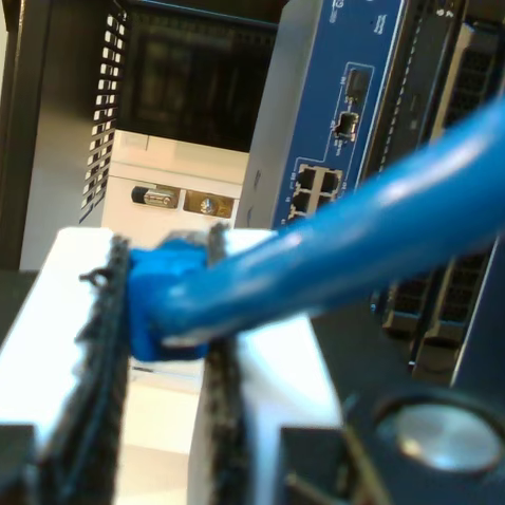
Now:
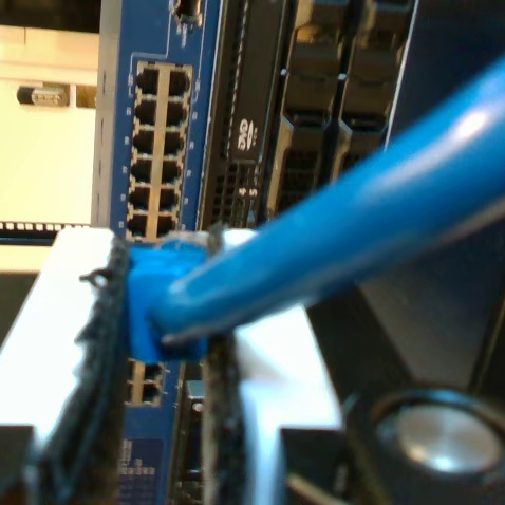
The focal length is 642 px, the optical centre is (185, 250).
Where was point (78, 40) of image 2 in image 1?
[196, 152]
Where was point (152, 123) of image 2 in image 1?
[304, 210]
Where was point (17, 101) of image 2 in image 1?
[130, 199]
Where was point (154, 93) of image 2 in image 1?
[310, 188]
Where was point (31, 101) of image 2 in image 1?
[142, 201]
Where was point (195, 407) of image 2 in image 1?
hidden
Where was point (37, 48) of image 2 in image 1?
[156, 154]
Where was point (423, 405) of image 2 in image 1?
on the gripper
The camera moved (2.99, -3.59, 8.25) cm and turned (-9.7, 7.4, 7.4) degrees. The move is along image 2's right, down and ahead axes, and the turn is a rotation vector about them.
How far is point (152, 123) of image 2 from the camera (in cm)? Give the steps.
Same point in image 1: (304, 210)
Lens distortion: small
Corrected for the turn = (304, 210) rotated by (9.7, -7.4, -7.4) degrees = (209, 90)
Disparity in x = 209 - 152 = 57 px
Pixels from centre = 209 - 185 = 24 px
Depth = (focal length × move right - pixels from centre × move ahead) / disparity = (642 × 2.99 - 24 × 8.25) / 57 = (1919.58 - 198) / 57 = 1721.58 / 57 = 30.2 cm
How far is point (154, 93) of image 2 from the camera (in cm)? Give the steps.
Same point in image 1: (310, 188)
Lens distortion: small
Corrected for the turn = (310, 188) rotated by (9.7, -7.4, -7.4) degrees = (212, 67)
Disparity in x = 212 - 154 = 58 px
Pixels from centre = 212 - 185 = 27 px
Depth = (focal length × move right - pixels from centre × move ahead) / disparity = (642 × 2.99 - 27 × 8.25) / 58 = (1919.58 - 222.75) / 58 = 1696.83 / 58 = 29.3 cm
